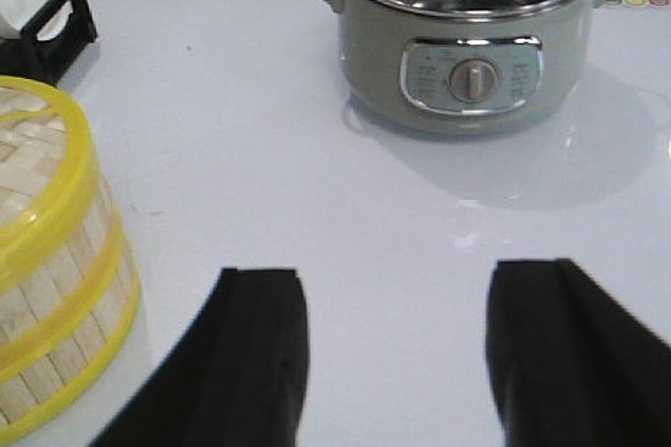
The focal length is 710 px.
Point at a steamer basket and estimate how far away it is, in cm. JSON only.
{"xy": [32, 279], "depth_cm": 40.3}
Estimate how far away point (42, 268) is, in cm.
40.7
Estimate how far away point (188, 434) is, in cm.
7.4
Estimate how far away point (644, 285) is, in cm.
52.7
